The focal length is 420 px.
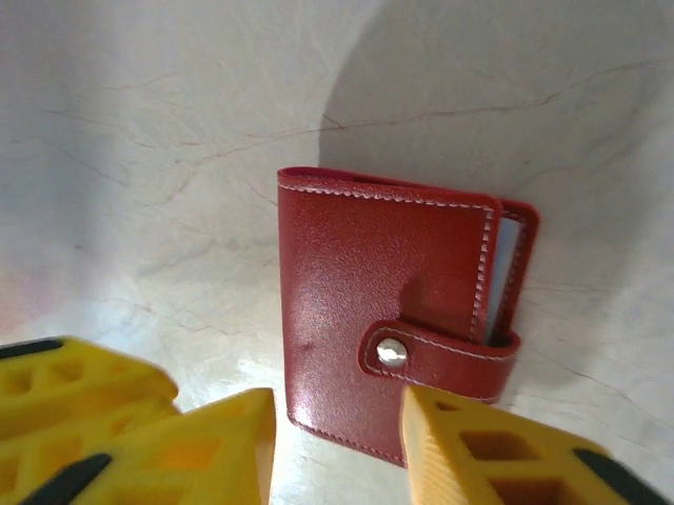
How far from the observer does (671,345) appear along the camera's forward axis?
4.56 inches

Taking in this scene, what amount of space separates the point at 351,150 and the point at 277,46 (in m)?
0.041

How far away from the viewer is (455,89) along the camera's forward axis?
116 mm

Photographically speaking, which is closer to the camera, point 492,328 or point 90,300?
point 492,328

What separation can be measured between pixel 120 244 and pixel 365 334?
14.3cm

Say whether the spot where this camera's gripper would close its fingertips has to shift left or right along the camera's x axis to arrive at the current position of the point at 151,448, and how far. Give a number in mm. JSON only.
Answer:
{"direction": "left", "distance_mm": 31}

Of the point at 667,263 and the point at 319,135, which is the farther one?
the point at 319,135

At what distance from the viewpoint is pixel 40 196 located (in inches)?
8.82

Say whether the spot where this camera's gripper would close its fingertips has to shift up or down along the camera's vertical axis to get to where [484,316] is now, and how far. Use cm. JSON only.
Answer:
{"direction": "up", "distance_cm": 1.7}

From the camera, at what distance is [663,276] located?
110 mm

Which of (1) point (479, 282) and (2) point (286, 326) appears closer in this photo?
(1) point (479, 282)

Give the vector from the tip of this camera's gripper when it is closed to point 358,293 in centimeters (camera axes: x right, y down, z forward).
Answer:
(0.7, -2.3, 3.7)

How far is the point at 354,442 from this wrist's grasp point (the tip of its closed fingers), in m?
0.072

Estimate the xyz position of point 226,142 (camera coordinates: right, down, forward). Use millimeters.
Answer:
(-40, -42, 157)

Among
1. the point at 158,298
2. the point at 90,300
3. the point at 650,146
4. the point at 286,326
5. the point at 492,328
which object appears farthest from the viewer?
the point at 90,300

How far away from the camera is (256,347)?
0.631 feet

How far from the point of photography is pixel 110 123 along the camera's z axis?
0.180 meters

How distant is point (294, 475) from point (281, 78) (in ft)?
0.629

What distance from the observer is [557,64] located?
103 millimetres

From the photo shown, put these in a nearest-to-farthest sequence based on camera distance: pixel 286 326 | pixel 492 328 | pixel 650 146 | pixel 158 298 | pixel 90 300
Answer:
pixel 650 146, pixel 492 328, pixel 286 326, pixel 158 298, pixel 90 300

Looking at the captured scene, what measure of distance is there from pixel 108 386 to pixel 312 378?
67mm

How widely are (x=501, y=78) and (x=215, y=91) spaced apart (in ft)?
0.321

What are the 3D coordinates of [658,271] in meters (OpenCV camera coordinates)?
(0.088, 0.005, 0.110)

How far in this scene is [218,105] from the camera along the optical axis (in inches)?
5.99

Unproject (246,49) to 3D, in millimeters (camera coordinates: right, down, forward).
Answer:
(-29, -69, 139)

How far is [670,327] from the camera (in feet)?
0.374

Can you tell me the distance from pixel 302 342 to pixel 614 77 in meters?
0.119
